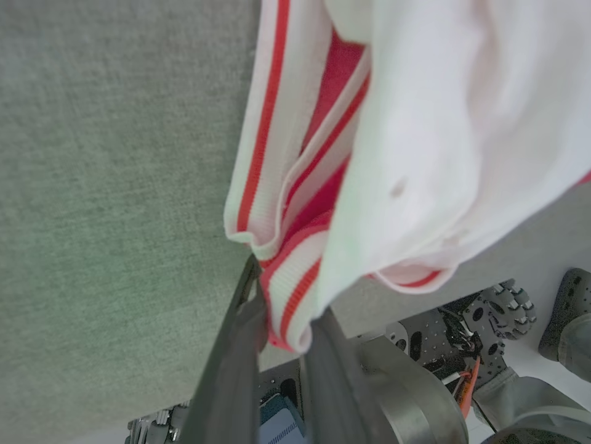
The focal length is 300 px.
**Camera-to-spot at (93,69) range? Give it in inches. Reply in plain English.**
The spot at (93,69) sits about 3.3 inches away.

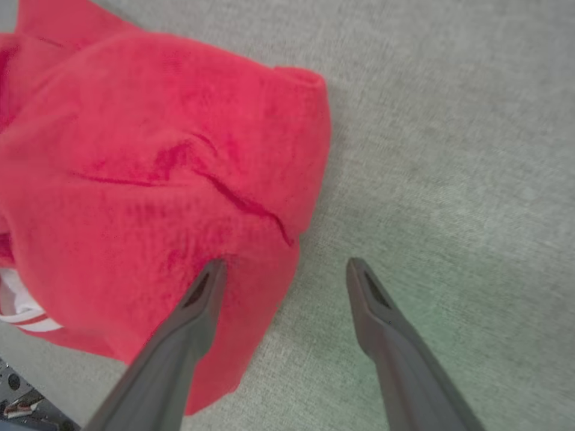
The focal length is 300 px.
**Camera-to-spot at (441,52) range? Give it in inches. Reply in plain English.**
The spot at (441,52) sits about 5.4 inches away.

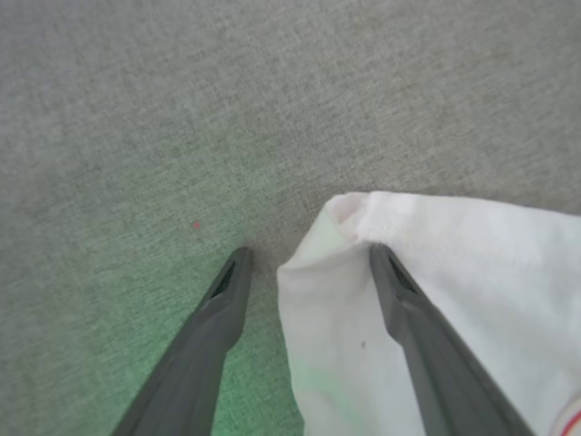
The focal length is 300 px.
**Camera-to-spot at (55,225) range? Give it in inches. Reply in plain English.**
The spot at (55,225) sits about 4.6 inches away.

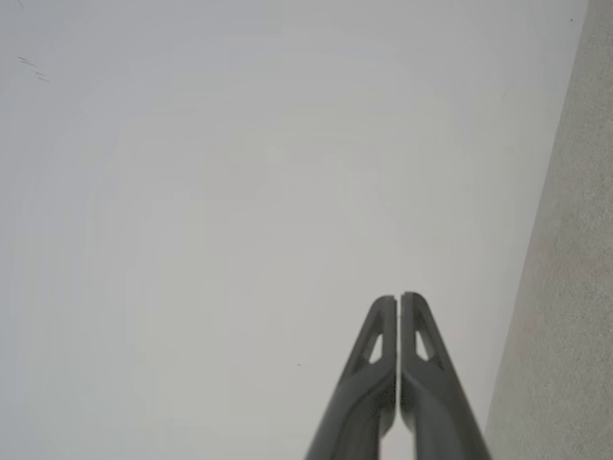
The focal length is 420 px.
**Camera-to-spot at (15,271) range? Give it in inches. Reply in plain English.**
The spot at (15,271) sits about 27.3 inches away.

